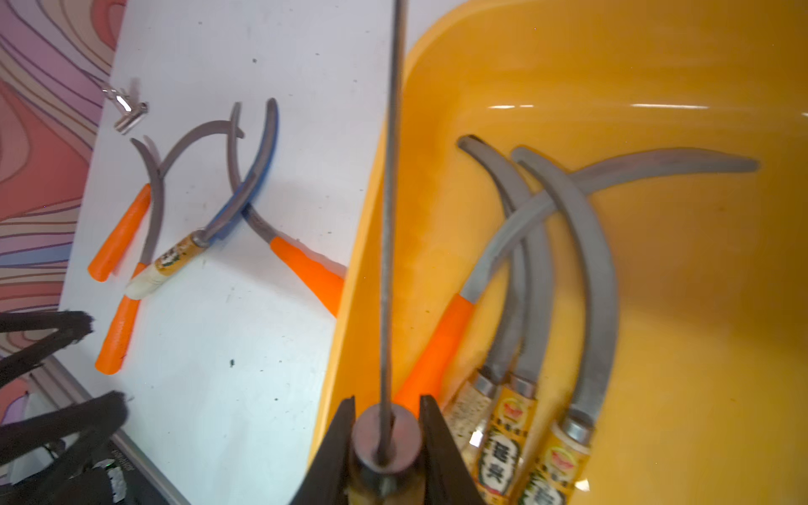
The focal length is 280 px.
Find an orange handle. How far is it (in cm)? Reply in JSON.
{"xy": [110, 253], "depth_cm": 38.1}
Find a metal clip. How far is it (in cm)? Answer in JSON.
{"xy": [133, 111], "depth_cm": 40.2}
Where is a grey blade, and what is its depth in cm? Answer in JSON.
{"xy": [570, 198], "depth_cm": 17.7}
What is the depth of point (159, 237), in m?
0.37
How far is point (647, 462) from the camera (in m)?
0.16
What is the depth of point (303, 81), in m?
0.29
